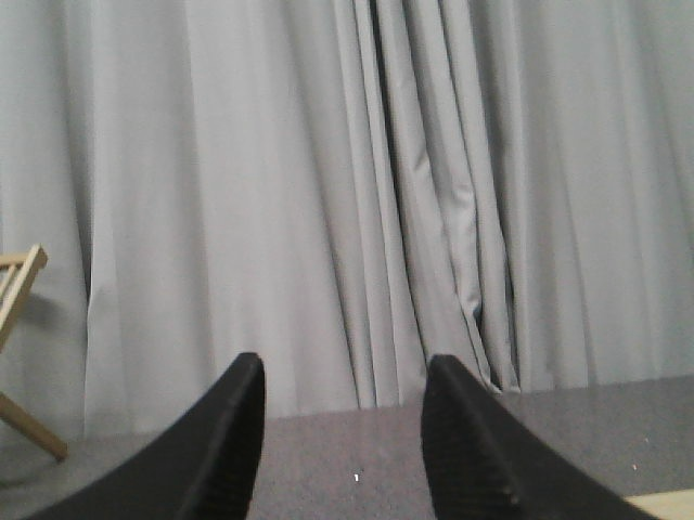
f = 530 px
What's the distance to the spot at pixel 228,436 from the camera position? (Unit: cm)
It's about 8.2 centimetres away.
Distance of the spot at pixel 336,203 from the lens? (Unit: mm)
Somewhere near 767 millimetres.
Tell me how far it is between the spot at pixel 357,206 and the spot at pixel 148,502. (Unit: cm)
Roughly 67.8 centimetres in a straight line.
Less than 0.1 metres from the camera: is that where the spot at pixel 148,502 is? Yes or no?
Yes.
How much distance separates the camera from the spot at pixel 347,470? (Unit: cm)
Somewhere near 58.0 centimetres.
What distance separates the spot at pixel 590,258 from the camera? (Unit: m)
Approximately 0.809 metres.
